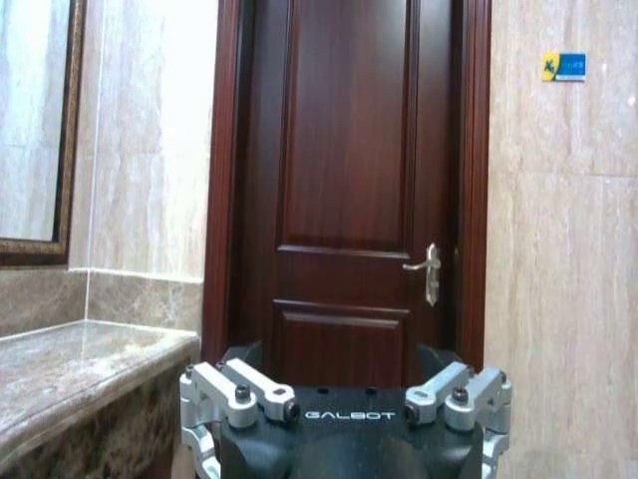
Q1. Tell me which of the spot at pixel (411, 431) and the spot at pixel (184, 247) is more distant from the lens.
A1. spot at pixel (184, 247)

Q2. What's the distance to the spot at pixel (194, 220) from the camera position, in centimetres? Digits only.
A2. 99.0

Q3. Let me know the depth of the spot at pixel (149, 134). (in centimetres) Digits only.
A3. 101.2

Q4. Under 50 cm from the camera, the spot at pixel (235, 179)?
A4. No.

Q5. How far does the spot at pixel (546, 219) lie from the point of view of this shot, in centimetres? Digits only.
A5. 92.8

